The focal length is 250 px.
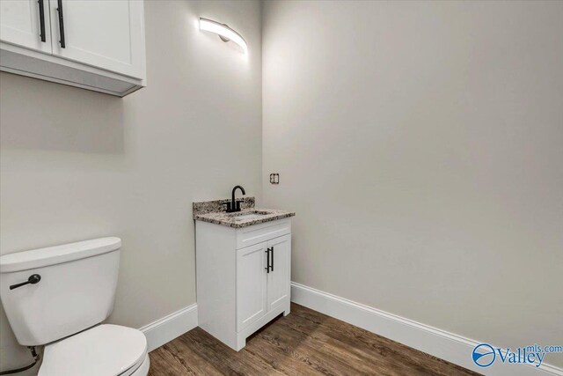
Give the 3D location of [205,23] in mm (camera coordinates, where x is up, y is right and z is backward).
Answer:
(1245, -576, -1922)

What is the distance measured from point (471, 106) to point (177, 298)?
7.76 feet

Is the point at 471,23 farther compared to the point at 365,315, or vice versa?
the point at 365,315

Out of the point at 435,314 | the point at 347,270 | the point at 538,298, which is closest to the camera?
the point at 538,298

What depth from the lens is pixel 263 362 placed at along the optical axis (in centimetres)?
164

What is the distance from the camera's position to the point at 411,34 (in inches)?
67.9

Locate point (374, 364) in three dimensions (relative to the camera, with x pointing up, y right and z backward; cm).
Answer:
(-112, 59, -162)

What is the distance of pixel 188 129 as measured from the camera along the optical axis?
1924 mm

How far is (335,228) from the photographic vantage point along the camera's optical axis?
2.14m

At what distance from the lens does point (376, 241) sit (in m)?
1.94

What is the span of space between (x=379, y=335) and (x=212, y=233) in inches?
57.7

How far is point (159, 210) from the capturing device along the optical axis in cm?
177

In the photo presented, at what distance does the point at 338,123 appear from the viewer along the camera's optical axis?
208 cm

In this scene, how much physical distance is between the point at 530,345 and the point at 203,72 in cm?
278

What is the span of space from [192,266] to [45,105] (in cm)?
135

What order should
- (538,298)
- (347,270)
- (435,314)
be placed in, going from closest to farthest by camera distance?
(538,298), (435,314), (347,270)

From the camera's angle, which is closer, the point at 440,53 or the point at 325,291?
the point at 440,53

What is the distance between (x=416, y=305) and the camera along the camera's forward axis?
5.85 ft

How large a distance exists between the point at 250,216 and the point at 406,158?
51.0 inches

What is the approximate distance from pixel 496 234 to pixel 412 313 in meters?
0.76

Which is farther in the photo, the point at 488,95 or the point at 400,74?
the point at 400,74

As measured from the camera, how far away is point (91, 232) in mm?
1455

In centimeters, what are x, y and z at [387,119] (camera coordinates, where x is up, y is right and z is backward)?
(50, 77, -184)
